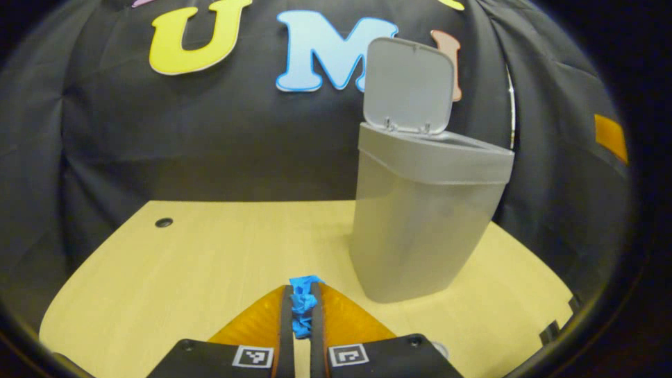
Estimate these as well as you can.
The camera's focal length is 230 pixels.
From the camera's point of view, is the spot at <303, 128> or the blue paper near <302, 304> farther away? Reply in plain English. It's the spot at <303, 128>.
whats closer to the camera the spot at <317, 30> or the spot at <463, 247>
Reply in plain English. The spot at <463, 247> is nearer.
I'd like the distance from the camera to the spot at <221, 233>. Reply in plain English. Close to 49.6 centimeters.
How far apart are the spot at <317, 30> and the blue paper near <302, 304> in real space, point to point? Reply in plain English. 73.9 centimeters
